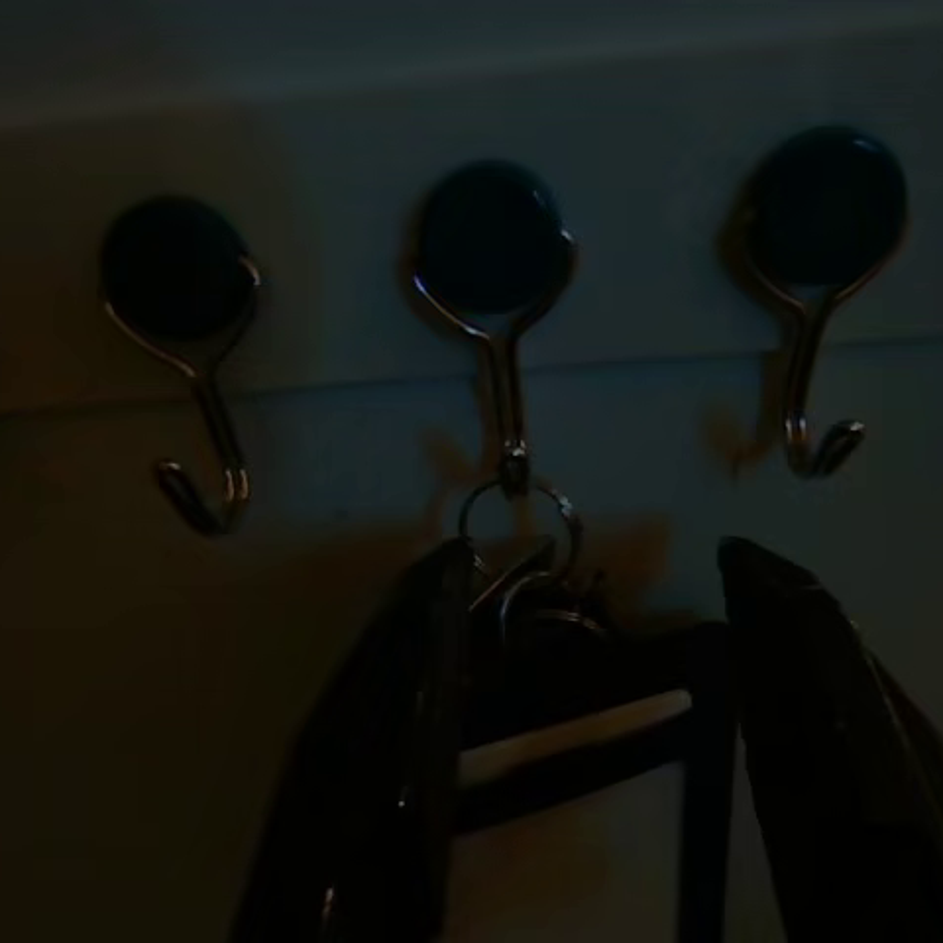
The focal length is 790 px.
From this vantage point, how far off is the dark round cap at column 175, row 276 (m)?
0.104
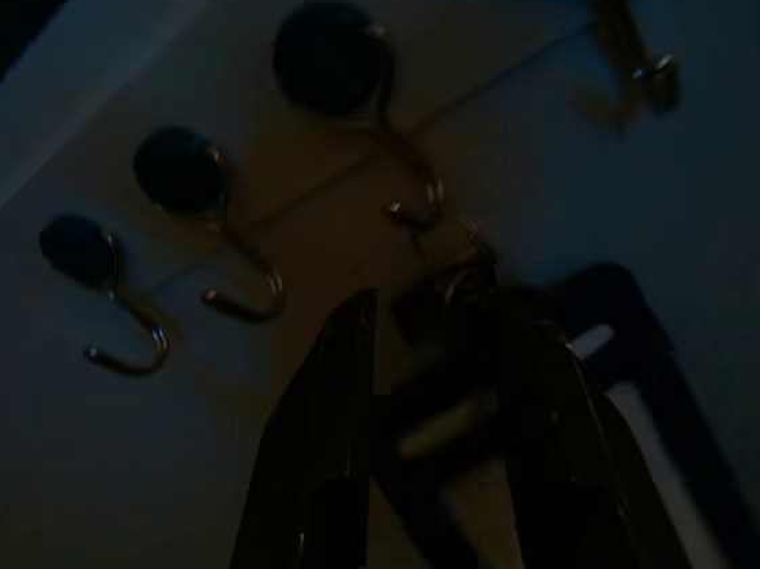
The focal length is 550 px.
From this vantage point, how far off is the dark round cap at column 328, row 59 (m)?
0.094
